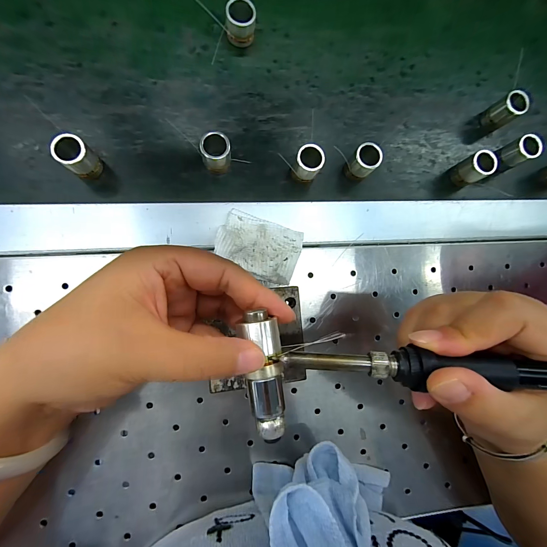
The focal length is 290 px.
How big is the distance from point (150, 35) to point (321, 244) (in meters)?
0.237

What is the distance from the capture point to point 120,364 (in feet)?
0.411

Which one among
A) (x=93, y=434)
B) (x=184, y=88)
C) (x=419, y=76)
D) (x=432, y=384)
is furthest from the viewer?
(x=419, y=76)

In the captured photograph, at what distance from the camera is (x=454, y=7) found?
302 mm

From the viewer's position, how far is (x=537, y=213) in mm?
297

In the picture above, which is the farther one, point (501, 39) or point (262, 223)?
point (501, 39)

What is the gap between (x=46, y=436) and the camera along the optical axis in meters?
0.157

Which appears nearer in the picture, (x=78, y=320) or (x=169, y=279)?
(x=78, y=320)

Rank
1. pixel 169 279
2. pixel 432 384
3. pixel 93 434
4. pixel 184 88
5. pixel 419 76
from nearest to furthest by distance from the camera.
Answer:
pixel 432 384
pixel 169 279
pixel 93 434
pixel 184 88
pixel 419 76

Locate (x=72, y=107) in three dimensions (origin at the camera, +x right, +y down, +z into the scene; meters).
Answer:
(-0.171, -0.141, 0.242)

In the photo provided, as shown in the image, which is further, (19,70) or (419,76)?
(419,76)

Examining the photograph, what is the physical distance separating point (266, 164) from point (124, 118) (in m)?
0.128

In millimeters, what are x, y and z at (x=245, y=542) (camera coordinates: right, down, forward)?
(-16, 152, 161)

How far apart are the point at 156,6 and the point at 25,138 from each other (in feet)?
0.532

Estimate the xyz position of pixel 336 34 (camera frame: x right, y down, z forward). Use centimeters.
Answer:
(6.1, -23.1, 27.6)

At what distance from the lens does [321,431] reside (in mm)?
252

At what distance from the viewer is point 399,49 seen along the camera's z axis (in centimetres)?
28.6

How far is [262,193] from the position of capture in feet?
0.843

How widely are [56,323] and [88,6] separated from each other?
0.285m

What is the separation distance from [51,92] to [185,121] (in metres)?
0.112

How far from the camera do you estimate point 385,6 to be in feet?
0.944

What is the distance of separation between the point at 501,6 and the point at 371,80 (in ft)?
0.654

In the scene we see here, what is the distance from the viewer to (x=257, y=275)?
24.0cm
